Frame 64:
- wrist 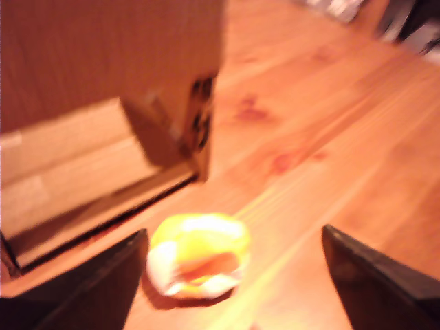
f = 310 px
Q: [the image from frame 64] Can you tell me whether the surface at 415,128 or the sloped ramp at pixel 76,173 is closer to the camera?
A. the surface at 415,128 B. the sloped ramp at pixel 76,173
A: B. the sloped ramp at pixel 76,173
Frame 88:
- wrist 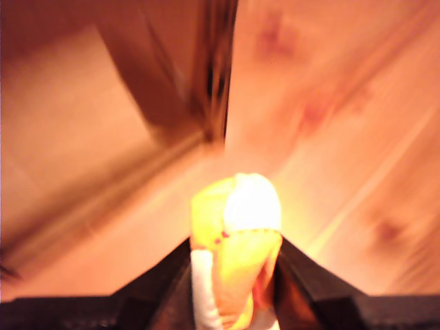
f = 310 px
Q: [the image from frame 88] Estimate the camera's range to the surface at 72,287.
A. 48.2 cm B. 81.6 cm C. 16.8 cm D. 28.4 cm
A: C. 16.8 cm
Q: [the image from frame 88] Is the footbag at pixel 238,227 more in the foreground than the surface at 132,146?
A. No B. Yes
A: B. Yes
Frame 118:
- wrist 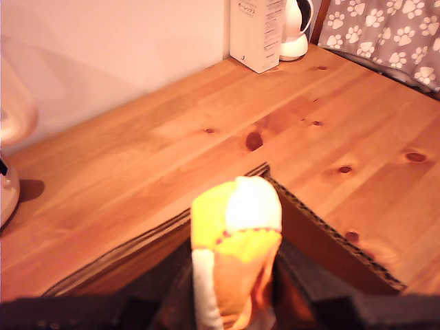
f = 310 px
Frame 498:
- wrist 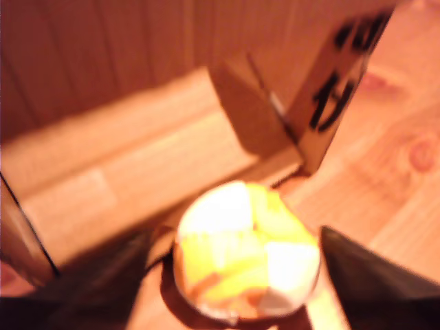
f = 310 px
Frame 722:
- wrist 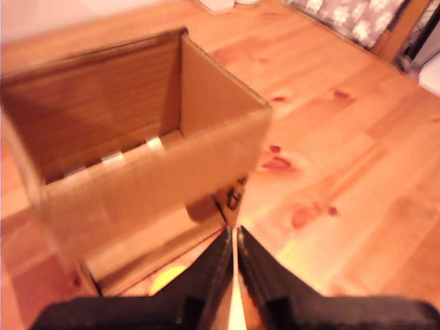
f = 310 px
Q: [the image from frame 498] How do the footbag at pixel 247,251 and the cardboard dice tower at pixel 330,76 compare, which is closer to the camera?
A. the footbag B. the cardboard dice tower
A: A. the footbag
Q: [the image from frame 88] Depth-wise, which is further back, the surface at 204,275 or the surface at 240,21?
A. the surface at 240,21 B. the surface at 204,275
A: A. the surface at 240,21
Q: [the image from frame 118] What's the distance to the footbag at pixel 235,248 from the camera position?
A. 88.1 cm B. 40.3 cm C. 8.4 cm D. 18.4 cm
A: C. 8.4 cm
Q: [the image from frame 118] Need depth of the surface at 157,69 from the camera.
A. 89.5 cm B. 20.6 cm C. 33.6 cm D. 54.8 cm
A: D. 54.8 cm
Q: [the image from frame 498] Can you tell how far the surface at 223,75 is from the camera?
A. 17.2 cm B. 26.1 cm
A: A. 17.2 cm
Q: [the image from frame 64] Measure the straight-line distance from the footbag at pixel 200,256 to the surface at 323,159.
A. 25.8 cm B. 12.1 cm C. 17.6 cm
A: C. 17.6 cm
